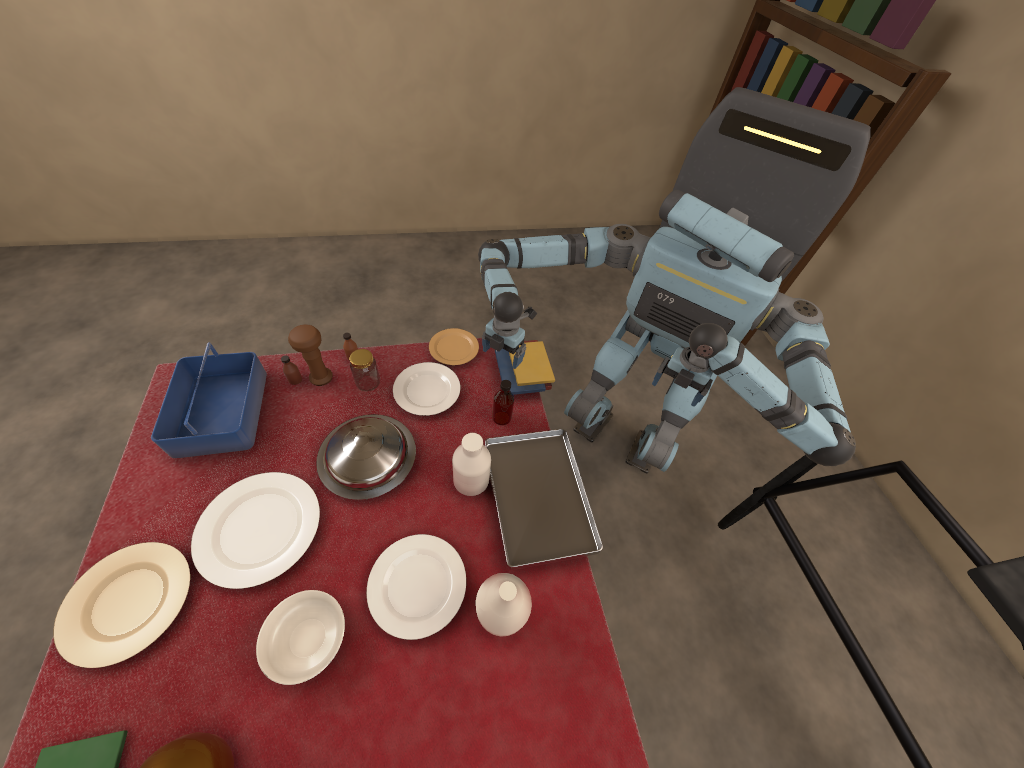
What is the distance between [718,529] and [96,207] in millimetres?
4062

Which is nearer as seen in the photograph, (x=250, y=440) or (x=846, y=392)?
(x=250, y=440)

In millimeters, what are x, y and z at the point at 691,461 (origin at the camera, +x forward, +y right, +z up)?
(2246, 938, -405)

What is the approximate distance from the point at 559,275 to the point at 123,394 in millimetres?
2631

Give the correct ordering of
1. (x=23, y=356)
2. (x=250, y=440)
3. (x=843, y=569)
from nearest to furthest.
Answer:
1. (x=250, y=440)
2. (x=843, y=569)
3. (x=23, y=356)

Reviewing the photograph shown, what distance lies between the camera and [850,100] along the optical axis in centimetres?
191.4

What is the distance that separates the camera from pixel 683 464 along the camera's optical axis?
87.82 inches

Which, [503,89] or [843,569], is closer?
[843,569]

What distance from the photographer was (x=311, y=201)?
9.598 ft

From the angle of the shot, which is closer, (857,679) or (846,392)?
(857,679)

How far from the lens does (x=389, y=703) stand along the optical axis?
0.924m

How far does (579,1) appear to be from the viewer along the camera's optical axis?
2.358 meters

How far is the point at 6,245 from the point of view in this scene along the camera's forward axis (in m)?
2.767

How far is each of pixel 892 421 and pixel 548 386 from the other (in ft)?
6.297

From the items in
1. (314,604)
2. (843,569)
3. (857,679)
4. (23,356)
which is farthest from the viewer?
(23,356)

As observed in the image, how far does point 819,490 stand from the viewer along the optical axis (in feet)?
7.245

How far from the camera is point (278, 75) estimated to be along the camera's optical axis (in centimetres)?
235.5

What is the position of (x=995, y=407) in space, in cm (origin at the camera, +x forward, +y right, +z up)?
(175.6, 197.6, -9.6)

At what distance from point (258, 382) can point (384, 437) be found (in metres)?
0.468

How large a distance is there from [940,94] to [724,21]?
131.2 cm

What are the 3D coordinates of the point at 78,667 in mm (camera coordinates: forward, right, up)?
(914, -922, -603)

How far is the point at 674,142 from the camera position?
122.04 inches

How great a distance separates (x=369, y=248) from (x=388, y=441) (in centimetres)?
229.4
